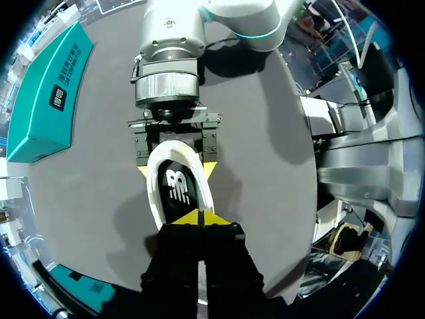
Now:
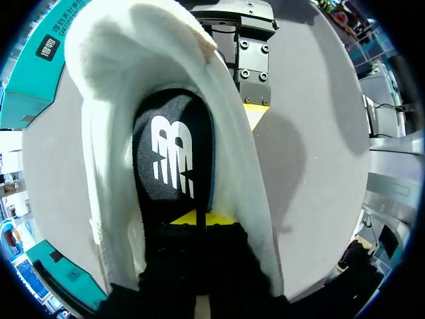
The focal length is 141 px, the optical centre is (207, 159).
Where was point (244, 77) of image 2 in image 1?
[205, 151]
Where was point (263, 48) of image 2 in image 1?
[213, 135]
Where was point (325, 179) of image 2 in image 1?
[268, 185]
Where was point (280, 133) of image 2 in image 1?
[231, 165]
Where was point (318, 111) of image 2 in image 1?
[257, 145]
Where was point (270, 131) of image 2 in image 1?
[225, 165]
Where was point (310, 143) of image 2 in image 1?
[252, 167]
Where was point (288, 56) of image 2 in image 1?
[237, 112]
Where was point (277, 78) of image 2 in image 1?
[228, 132]
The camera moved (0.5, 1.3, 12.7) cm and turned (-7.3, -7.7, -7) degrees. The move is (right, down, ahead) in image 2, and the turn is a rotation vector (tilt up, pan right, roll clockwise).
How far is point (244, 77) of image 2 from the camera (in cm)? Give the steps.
Same point in image 1: (205, 151)
Lens distortion: too large to triangulate
Depth by eye ≈ 7.3 cm
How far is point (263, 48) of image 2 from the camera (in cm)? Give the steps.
Same point in image 1: (213, 135)
Lens distortion: too large to triangulate
Depth by eye ≈ 6.2 cm
